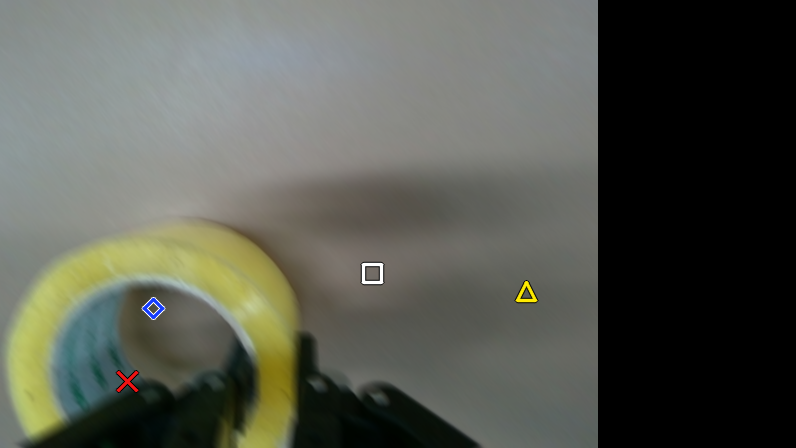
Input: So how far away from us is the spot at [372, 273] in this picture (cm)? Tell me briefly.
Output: In this image, the depth of the spot at [372, 273] is roughly 18.0 centimeters.
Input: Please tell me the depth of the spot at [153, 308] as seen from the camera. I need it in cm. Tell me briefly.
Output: The distance between the lens and the spot at [153, 308] is 18.6 centimeters.
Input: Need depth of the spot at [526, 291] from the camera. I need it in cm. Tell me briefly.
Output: The range from the camera to the spot at [526, 291] is 17.6 centimeters.
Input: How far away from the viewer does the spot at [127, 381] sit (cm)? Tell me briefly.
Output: The depth of the spot at [127, 381] is 17.0 centimeters.
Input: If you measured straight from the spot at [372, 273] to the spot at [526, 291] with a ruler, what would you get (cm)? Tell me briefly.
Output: Straight-line distance, the spot at [372, 273] to the spot at [526, 291]: 7.6 centimeters.
